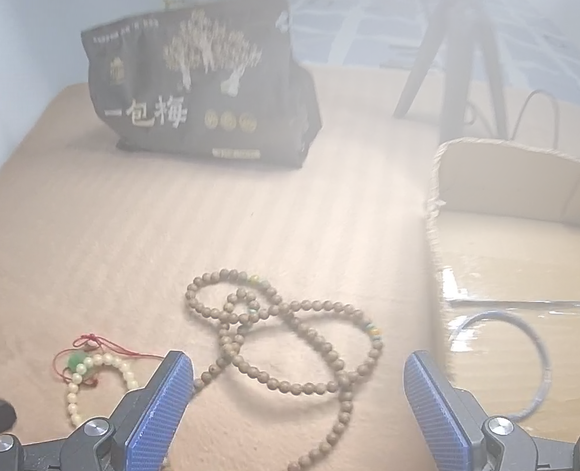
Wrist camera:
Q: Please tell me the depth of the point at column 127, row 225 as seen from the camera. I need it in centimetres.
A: Roughly 28.5 cm.
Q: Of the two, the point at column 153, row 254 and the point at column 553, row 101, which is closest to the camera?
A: The point at column 153, row 254.
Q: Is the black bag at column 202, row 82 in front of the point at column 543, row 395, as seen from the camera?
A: No.
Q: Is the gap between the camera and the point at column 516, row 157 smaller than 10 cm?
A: No.
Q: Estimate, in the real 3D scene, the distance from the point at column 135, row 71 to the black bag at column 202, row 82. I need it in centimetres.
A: Roughly 8.1 cm.
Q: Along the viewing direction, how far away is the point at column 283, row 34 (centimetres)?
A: Roughly 22.7 cm.
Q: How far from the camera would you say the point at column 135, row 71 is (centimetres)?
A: Roughly 29.1 cm.
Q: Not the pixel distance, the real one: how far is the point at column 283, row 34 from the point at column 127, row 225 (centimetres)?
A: Roughly 20.0 cm.
